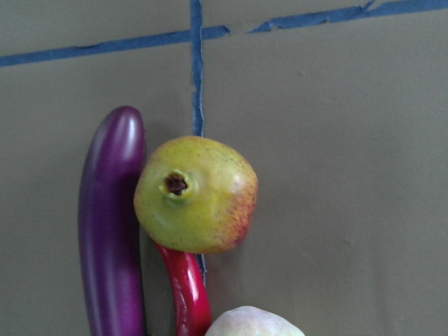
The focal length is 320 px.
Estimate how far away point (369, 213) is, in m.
0.23
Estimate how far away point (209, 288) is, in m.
0.25
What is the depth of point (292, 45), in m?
0.25
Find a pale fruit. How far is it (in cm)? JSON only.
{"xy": [194, 199], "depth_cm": 17.4}
